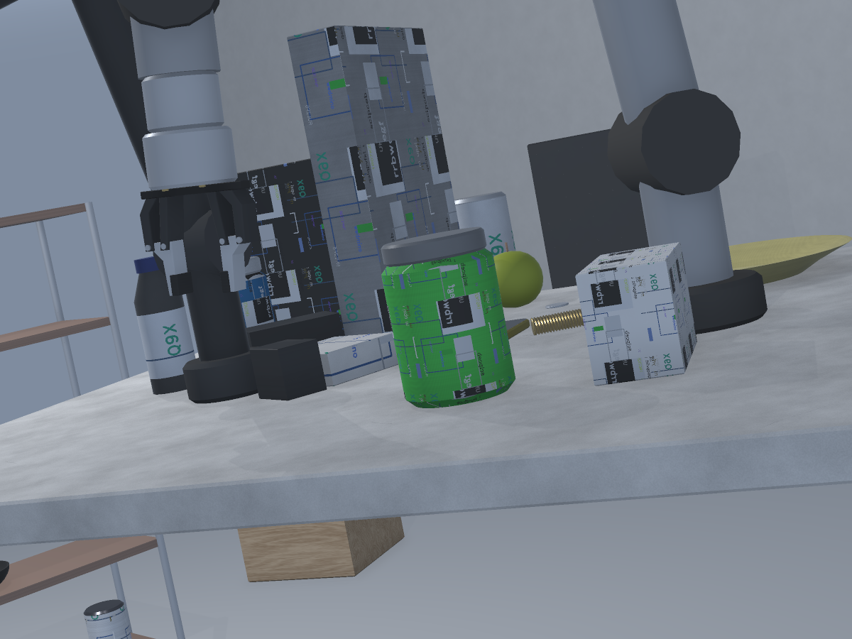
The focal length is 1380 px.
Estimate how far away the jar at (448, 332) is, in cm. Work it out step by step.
Real span ≈ 11.9 cm
Edges: (431, 233), (462, 404)
Span in pixels = √((462 - 431)² + (404 - 233)²) = 174 px
Distance from the camera = focal length × real span / span in pixels = 1380 × 11.9 / 174 = 94.4 cm
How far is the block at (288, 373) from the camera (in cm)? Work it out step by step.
Real span ≈ 4.8 cm
Edges: (282, 341), (294, 398)
Span in pixels = √((294 - 282)² + (398 - 341)²) = 58 px
Distance from the camera = focal length × real span / span in pixels = 1380 × 4.8 / 58 = 114.2 cm
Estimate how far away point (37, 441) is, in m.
1.155
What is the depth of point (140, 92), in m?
1.142
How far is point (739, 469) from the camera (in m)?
0.716
